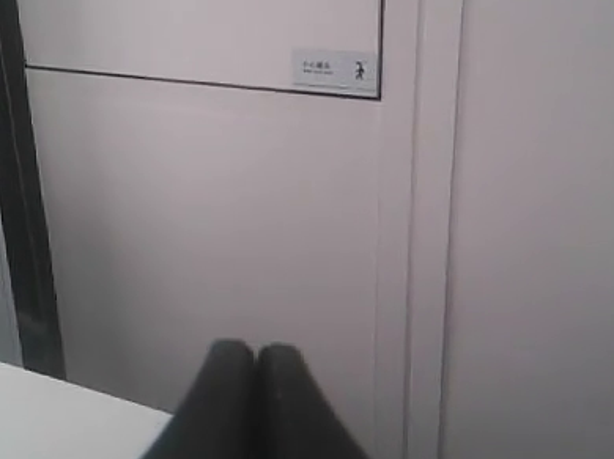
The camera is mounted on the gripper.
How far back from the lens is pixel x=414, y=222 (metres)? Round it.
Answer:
Roughly 1.34 metres.
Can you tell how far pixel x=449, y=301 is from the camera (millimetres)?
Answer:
Roughly 1371 millimetres.
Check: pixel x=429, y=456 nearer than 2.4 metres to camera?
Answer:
Yes.
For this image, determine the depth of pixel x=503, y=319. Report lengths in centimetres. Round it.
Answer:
Roughly 134 centimetres.
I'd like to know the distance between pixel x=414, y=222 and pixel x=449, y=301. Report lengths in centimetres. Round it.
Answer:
Roughly 15 centimetres.
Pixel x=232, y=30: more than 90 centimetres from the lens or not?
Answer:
Yes.
